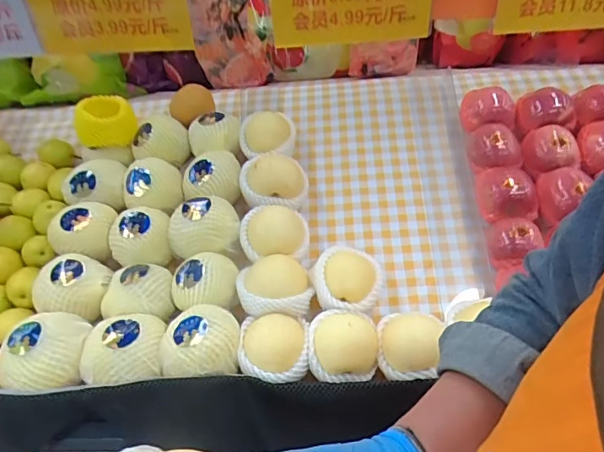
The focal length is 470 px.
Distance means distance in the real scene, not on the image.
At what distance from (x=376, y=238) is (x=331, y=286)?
6.26 inches

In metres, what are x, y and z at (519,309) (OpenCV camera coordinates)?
(0.167, 0.065, 0.363)

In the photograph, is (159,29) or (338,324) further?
(159,29)

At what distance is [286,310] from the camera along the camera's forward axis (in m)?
0.671

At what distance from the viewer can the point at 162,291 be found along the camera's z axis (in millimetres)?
705

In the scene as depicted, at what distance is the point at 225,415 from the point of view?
657 mm

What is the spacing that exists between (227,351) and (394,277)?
0.288 m

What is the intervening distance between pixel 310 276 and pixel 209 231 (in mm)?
171

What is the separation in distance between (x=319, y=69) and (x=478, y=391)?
113.2 cm

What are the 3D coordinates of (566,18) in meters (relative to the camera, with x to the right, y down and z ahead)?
(0.525, -0.411, 0.937)

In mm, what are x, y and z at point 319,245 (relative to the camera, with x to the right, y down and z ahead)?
(29, 33, 790)

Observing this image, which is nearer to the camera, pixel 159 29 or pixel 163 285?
pixel 163 285

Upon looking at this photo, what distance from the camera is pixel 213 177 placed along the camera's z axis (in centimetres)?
78.9

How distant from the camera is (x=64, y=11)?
38.11 inches

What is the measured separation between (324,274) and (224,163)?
276 millimetres

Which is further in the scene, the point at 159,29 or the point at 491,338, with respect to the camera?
the point at 159,29

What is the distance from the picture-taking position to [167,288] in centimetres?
71.1

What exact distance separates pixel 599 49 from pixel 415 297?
808mm

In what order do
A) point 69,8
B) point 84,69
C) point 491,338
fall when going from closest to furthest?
point 491,338, point 69,8, point 84,69

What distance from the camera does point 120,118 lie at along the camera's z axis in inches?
34.35

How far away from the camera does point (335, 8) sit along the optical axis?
101.9cm

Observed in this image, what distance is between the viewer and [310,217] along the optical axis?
801 mm

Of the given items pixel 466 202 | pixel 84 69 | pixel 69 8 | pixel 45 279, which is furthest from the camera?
pixel 84 69
